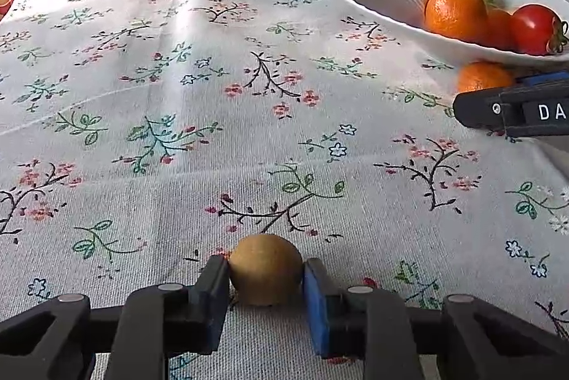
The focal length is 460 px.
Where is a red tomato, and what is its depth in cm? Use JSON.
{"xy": [536, 26], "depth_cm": 24.0}
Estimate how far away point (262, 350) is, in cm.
14.4
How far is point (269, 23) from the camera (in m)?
0.332
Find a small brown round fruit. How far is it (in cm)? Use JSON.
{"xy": [266, 263], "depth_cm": 14.0}
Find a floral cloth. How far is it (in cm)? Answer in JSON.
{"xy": [109, 143], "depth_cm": 23.0}
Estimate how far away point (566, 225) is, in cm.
17.6
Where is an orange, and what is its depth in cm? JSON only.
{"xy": [454, 7], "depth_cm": 24.3}
